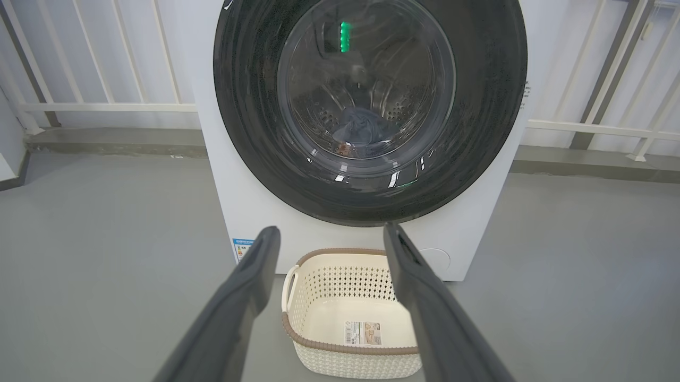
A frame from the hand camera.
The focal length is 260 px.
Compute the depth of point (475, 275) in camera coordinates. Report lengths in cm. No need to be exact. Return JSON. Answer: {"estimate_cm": 68}
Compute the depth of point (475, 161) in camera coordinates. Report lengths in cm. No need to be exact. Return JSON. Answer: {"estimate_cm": 43}
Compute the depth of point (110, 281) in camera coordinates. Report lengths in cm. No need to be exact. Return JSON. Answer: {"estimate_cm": 63}
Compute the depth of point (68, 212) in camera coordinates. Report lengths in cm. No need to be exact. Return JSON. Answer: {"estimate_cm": 86}
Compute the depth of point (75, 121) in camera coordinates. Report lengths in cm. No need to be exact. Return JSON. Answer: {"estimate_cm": 133}
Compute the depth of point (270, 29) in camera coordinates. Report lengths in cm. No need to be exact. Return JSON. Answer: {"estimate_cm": 38}
